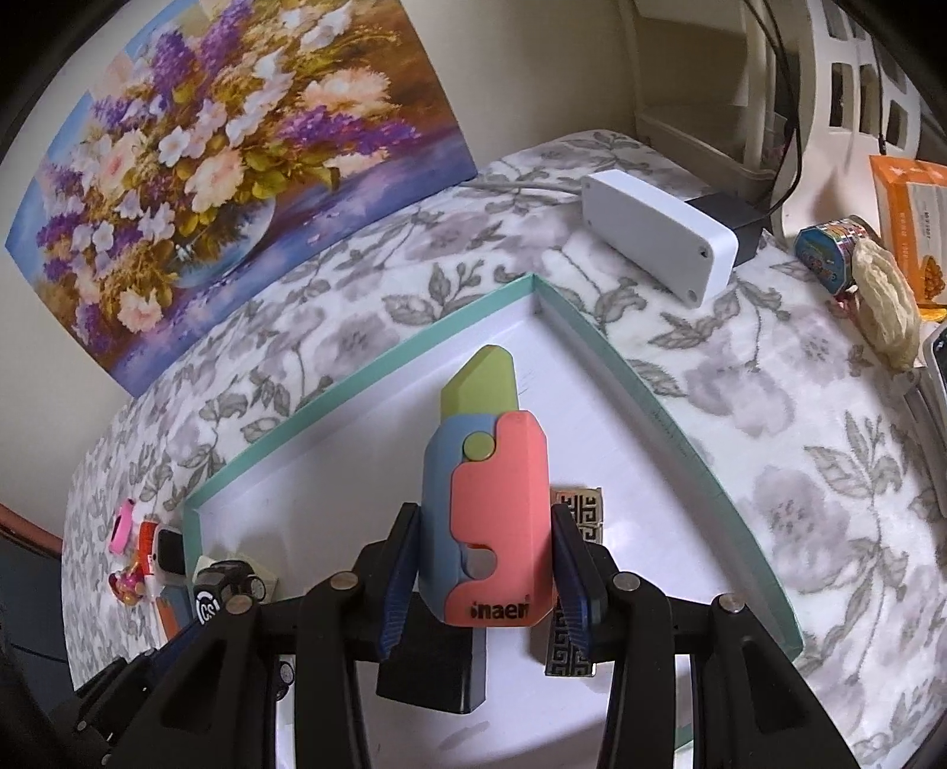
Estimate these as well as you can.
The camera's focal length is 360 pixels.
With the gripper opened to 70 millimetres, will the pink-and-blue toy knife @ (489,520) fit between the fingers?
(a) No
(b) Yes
(b) Yes
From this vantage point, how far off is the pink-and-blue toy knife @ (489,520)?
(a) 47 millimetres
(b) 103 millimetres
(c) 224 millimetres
(b) 103 millimetres
